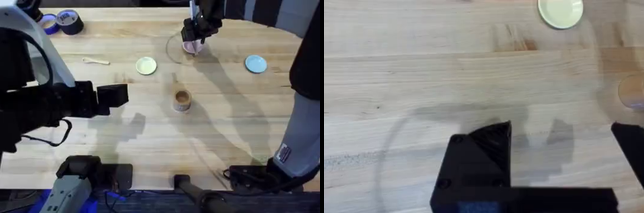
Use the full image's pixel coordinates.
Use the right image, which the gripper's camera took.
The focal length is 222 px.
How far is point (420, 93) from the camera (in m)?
0.334
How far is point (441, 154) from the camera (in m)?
0.337
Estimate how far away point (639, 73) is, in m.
0.373
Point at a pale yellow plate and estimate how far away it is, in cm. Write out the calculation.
Position in the image: (561, 13)
Edges: (539, 15), (582, 15)
Span in pixels = 582 - 539 = 43 px
Real span ≈ 7.5 cm
Distance from the camera = focal length × real span / span in pixels = 222 × 7.5 / 43 = 38.7 cm
